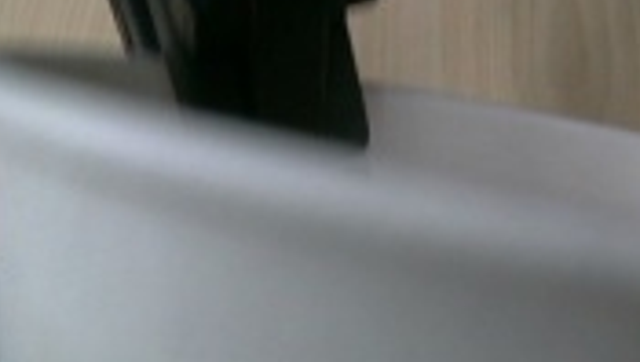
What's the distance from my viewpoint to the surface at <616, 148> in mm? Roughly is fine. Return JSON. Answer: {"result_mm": 107}
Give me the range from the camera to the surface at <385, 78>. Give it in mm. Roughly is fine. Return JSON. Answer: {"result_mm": 239}
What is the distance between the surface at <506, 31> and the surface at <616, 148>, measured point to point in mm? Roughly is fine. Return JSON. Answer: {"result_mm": 124}
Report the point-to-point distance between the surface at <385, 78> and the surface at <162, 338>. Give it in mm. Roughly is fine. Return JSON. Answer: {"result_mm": 195}
